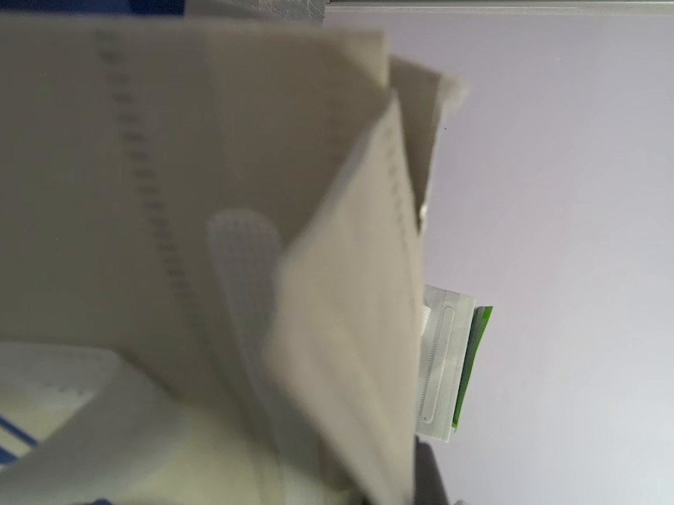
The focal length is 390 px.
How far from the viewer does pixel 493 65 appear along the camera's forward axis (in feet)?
1.71

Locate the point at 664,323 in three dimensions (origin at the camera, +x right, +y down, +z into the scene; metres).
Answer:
(0.420, 0.086, 0.443)

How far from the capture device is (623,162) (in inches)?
18.02

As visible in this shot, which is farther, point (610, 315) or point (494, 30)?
point (494, 30)

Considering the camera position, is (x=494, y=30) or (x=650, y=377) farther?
(x=494, y=30)

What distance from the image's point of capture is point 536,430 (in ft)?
1.67

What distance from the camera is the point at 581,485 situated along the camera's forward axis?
0.49 meters

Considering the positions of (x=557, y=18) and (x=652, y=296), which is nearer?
(x=652, y=296)

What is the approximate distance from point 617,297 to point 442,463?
0.33 metres

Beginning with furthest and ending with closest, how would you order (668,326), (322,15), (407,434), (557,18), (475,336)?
(322,15) → (557,18) → (668,326) → (475,336) → (407,434)

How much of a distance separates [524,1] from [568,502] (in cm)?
64.3

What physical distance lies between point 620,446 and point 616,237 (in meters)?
0.26

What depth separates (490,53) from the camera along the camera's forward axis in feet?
1.72

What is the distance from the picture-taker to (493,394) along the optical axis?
0.53 m

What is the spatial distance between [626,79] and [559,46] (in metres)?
0.10

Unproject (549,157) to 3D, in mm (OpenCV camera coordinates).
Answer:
(293, -122, 495)

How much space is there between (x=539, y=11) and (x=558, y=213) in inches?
10.26

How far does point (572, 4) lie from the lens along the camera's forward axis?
1.537 ft

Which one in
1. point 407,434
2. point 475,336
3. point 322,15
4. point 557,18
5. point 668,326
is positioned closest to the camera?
point 407,434

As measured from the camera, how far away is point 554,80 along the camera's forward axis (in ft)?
1.61

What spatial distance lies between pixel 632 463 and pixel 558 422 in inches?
3.88

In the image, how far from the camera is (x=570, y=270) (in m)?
0.49

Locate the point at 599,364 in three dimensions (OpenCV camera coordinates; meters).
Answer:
(0.352, 0.141, 0.474)
